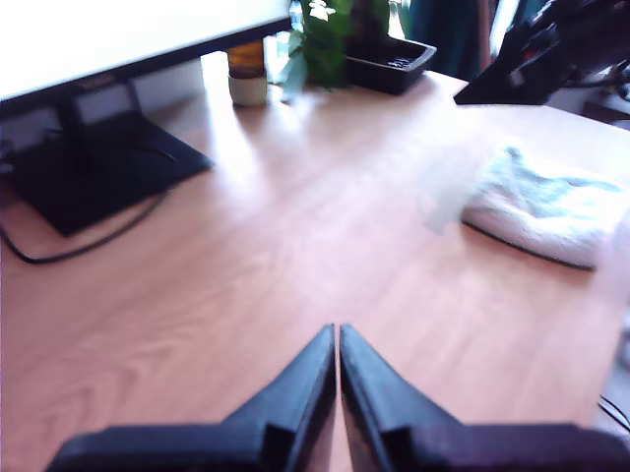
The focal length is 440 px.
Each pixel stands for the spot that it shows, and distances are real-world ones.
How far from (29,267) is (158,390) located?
0.185 metres

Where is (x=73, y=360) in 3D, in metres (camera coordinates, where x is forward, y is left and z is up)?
(0.330, 0.183, -0.088)

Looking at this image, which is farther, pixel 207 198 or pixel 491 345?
pixel 207 198

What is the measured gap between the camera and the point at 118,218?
45.0 cm

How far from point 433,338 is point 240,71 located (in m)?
0.446

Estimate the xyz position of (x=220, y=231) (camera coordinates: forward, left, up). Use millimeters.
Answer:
(443, 100, 10)

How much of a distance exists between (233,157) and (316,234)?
0.565ft

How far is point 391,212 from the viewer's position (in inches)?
18.69

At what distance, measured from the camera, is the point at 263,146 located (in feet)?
1.861

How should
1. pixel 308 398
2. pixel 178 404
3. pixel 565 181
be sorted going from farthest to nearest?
pixel 565 181
pixel 178 404
pixel 308 398

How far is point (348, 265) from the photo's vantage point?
0.414 metres

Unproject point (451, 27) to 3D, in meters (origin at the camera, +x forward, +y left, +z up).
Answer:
(1.044, -0.302, 0.500)

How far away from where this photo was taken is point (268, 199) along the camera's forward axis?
19.08 inches

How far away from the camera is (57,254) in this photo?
0.410 metres

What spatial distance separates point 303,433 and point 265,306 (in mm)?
297

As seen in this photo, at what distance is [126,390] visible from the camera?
0.313 m

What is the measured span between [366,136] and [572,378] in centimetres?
38.0

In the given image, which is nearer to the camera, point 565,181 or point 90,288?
point 90,288

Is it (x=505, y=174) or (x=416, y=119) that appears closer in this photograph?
(x=505, y=174)

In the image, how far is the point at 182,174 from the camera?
502 millimetres

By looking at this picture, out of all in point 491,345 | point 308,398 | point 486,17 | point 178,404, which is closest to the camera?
point 308,398

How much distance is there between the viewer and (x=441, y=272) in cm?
41.2

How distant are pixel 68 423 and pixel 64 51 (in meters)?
0.302
